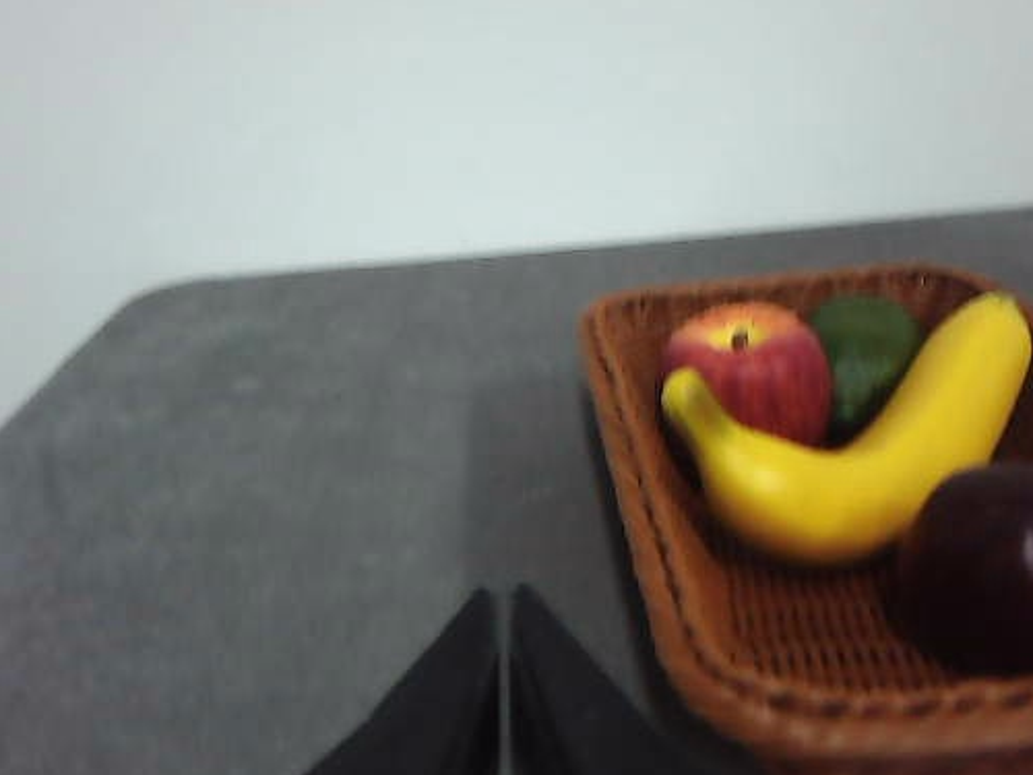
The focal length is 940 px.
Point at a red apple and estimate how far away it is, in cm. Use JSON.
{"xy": [763, 362], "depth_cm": 35.4}
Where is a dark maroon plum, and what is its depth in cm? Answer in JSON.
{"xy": [1011, 563], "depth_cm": 26.0}
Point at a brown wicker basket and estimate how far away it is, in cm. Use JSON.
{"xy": [790, 658], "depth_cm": 30.2}
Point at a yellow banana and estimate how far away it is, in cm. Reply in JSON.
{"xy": [808, 503], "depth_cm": 30.5}
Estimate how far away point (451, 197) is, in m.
0.703
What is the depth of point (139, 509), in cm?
42.7
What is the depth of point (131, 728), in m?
0.308
